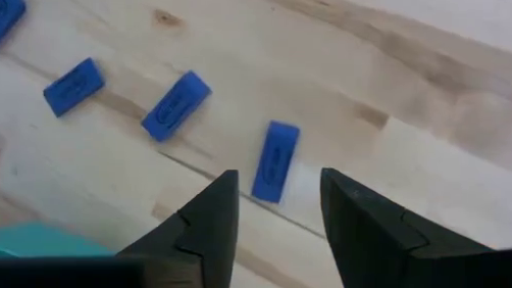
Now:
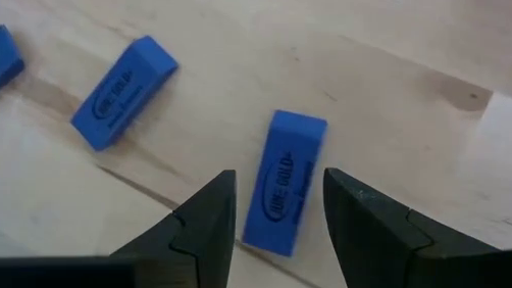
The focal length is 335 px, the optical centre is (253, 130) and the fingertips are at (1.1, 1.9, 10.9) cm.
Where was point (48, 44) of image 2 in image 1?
[121, 71]
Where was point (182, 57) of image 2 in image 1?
[213, 86]
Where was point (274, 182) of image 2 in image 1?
[270, 162]
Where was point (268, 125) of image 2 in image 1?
[266, 129]
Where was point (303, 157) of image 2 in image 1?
[286, 149]
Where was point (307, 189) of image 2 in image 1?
[288, 166]
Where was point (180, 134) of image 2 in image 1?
[212, 132]
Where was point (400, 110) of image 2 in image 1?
[339, 124]
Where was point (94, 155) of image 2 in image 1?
[156, 145]
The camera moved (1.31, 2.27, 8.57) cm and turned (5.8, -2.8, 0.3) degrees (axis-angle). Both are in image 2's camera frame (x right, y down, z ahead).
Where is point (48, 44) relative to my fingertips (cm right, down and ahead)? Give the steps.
Same point in image 1: (121, 71)
Lens distortion: small
Without the rotation = (121, 71) rotated by (-5.8, 2.8, -0.3) degrees = (141, 107)
Shift in x = 141 - 48 = 93 px
Pixels from centre = 141 - 253 = -112 px
Depth = (focal length * move right - pixels from centre * move ahead) / shift = (335 * 1.31 - (-112) * 8.57) / 93 = (438.85 - (-959.84)) / 93 = 1398.69 / 93 = 15.0 cm
Right of the camera ~ -9.3 cm
Down from the camera ~ -3.9 cm
Offset = (right, down, depth) - fingertips = (-9.3, -3.9, 15.0) - (1.1, 1.9, 10.9) = (-10.4, -5.8, 4.1) cm
Between the fingers? no
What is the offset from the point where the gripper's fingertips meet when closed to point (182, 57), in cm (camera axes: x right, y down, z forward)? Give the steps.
Same point in image 1: (213, 86)
Lens distortion: small
Without the rotation = (213, 86) rotated by (-5.8, 2.8, -0.3) degrees = (230, 120)
Shift in y = 120 - 57 = 63 px
Pixels from centre = 120 - 130 = -10 px
Depth = (focal length * move down - pixels from centre * move ahead) / shift = (335 * 2.27 - (-10) * 8.57) / 63 = (760.45 - (-85.7)) / 63 = 846.15 / 63 = 13.4 cm
Right of the camera = (x - centre x) * depth / focal length = (182 - 253) * 13.4 / 335 = -2.8 cm
Down from the camera = (y - centre y) * depth / focal length = (57 - 130) * 13.4 / 335 = -2.9 cm
Offset = (right, down, depth) - fingertips = (-2.8, -2.9, 13.4) - (1.1, 1.9, 10.9) = (-3.9, -4.8, 2.5) cm
Between the fingers? no
